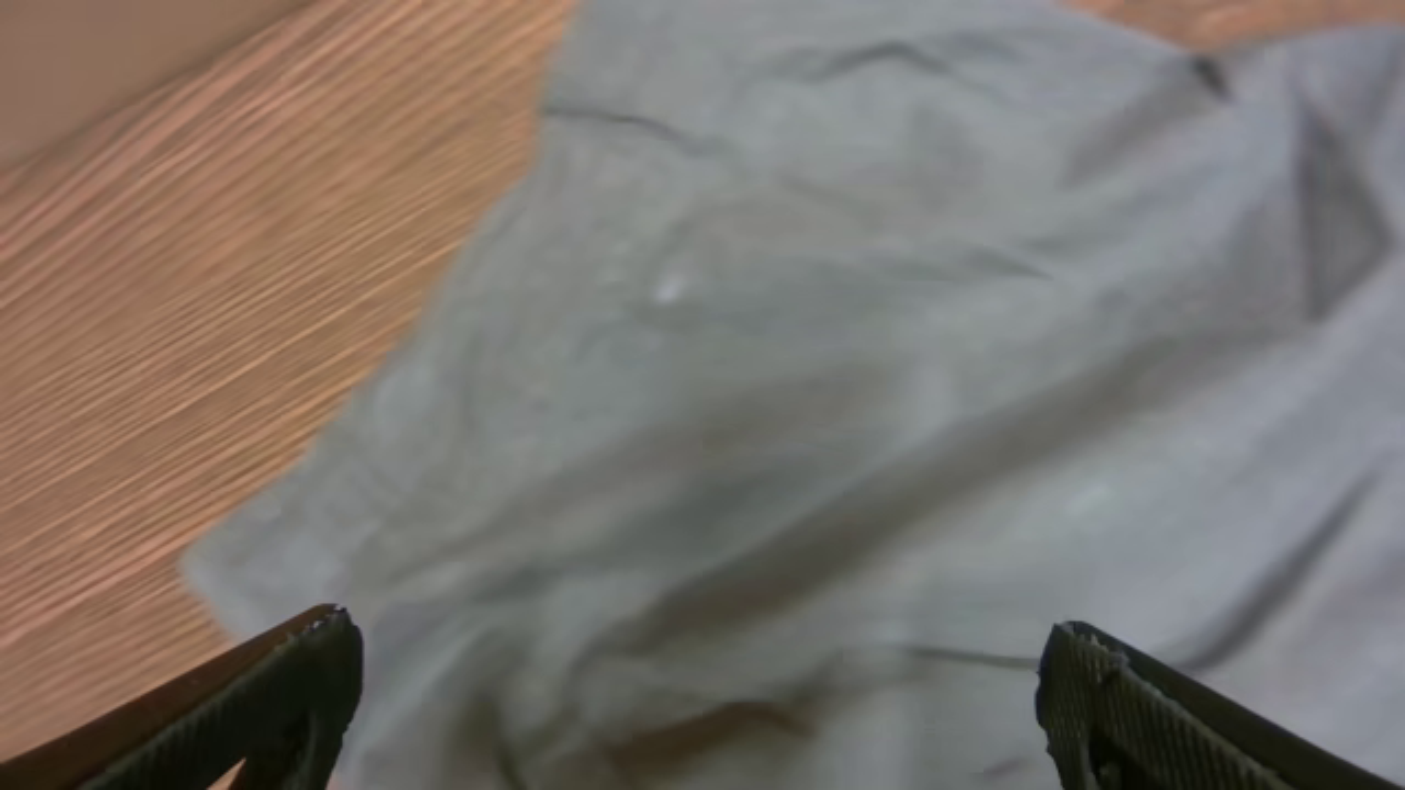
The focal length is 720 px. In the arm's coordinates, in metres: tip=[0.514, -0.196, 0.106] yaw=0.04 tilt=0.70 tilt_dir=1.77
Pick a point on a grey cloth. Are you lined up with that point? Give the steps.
Grey cloth: pixel (894, 374)
Going straight down, the gripper lands at: (752, 604)
Gap right in the picture ≈ 0.042 m
Gap up in the picture ≈ 0.066 m
Picture right, in the arm's axes = (cos(yaw), sin(yaw)) = (cos(0.04), sin(0.04)) = (0.999, 0.040)
Picture up, in the arm's axes = (-sin(yaw), cos(yaw)) = (-0.040, 0.999)
Move = gap right × picture right + gap up × picture up = 0.042 × (0.999, 0.040) + 0.066 × (-0.040, 0.999) = (0.039, 0.068) m
Target = tip + move = (0.514, -0.196) + (0.039, 0.068) = (0.553, -0.128) m
Distance to move = √(0.039² + 0.068²) = 0.078 m
Lined up (within 0.02 m)? 0.078 ≥ 0.02, so no
